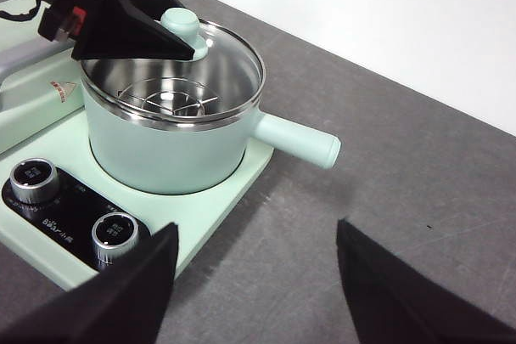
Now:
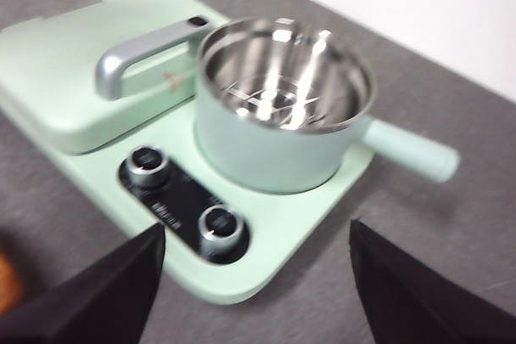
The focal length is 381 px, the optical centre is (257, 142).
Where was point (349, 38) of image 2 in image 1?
[256, 37]
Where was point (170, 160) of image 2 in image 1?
[61, 172]
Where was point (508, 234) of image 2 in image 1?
[402, 207]
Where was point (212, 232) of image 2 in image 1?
[106, 241]
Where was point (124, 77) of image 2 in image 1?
[4, 89]
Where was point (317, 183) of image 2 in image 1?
[220, 178]
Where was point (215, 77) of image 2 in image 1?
[103, 83]
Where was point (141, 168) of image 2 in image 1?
[26, 184]
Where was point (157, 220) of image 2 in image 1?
[48, 236]
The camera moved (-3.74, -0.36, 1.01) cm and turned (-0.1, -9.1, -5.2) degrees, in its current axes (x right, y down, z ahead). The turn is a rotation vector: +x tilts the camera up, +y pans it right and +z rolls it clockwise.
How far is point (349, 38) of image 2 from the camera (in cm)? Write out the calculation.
In image 1: (256, 37)
Lens distortion: small
Corrected for the turn = (256, 37) rotated by (0.1, 9.1, 5.2) degrees = (327, 38)
Parallax in x = 327 - 349 = -22 px
Pixels from centre = 327 - 257 = 70 px
Depth = (focal length * move right - pixels from centre * move ahead) / parallax = (381 * (-3.74) - 70 * 1.01) / (-22) = (-1424.94 - 70.7) / (-22) = -1495.64 / (-22) = 68.0 cm
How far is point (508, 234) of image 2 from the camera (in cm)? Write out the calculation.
In image 1: (402, 207)
Lens distortion: small
Corrected for the turn = (402, 207) rotated by (0.1, 9.1, 5.2) degrees = (469, 228)
Parallax in x = 469 - 508 = -39 px
Pixels from centre = 469 - 257 = 212 px
Depth = (focal length * move right - pixels from centre * move ahead) / parallax = (381 * (-3.74) - 212 * 1.01) / (-39) = (-1424.94 - 214.12) / (-39) = -1639.06 / (-39) = 42.0 cm
